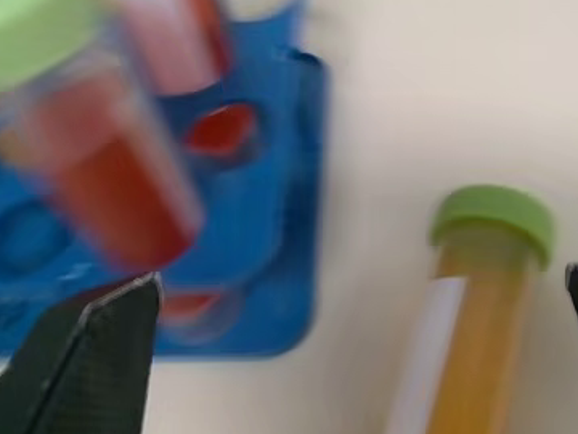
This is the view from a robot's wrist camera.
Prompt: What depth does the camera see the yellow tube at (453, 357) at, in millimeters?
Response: 150 millimeters

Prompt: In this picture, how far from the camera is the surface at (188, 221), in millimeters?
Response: 158 millimeters

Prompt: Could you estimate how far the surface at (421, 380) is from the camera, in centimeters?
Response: 15.0 centimeters

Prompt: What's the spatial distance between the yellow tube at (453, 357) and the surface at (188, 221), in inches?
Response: 2.9 inches

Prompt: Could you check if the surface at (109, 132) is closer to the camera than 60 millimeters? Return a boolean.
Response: false

